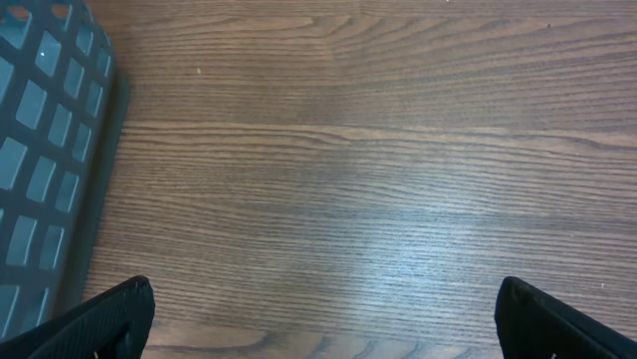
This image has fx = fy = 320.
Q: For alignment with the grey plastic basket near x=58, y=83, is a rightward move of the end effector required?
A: No
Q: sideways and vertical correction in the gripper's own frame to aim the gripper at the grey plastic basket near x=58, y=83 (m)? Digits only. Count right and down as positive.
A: -0.162, -0.039
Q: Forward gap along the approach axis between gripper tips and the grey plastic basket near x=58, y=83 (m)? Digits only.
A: 0.134
